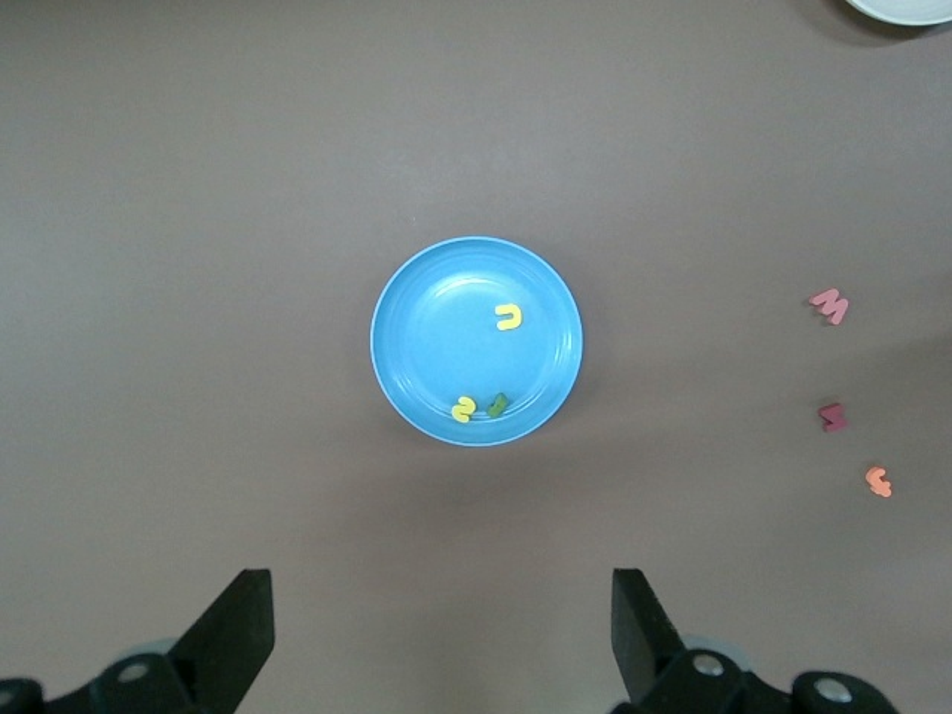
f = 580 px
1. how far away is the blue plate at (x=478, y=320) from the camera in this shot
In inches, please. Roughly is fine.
About 22 in.
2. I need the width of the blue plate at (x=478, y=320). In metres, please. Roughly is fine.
Around 0.20 m across.
